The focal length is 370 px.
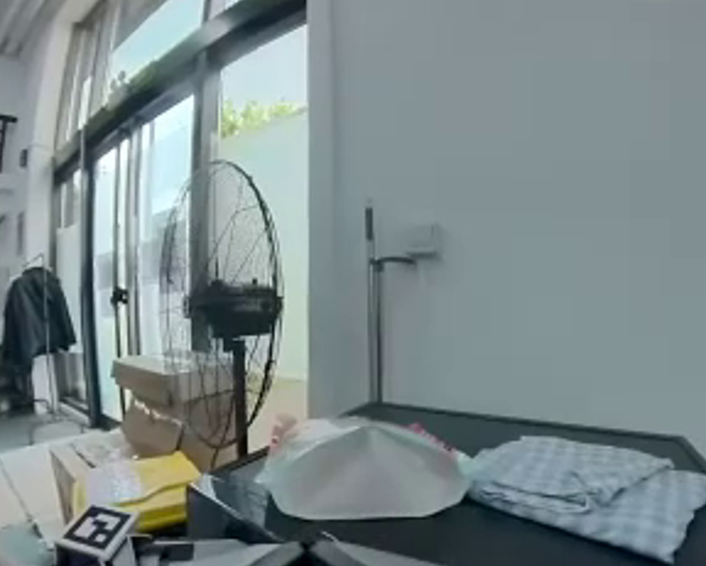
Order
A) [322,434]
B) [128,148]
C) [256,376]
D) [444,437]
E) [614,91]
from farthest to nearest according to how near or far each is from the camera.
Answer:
[128,148] > [256,376] > [614,91] > [444,437] > [322,434]

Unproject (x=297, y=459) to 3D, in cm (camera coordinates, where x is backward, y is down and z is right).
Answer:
(-29.8, 15.4, -4.7)

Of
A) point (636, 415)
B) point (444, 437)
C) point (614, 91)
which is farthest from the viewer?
point (614, 91)

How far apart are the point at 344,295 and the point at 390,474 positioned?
81.6 cm

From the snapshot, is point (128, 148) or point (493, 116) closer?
point (493, 116)

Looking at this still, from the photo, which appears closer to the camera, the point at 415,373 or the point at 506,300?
the point at 506,300

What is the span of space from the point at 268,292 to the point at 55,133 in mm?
3836

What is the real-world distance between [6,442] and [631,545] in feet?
11.88

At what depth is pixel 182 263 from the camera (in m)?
1.98

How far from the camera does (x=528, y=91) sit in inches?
34.91

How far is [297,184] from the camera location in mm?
1639

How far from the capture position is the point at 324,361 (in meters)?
1.10

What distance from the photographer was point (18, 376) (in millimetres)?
2834

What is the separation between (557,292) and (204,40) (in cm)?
219.6

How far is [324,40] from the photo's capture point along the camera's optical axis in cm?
119.4

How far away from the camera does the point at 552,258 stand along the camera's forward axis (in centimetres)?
84.3

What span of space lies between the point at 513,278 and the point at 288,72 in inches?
58.83

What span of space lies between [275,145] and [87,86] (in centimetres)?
266.3

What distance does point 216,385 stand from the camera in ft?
4.38

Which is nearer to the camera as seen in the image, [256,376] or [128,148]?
[256,376]

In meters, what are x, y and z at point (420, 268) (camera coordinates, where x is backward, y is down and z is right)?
(-1.007, -0.042, 0.180)

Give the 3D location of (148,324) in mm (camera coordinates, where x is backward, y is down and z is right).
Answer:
(-2162, 230, -1310)

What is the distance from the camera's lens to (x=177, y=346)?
1.97 m
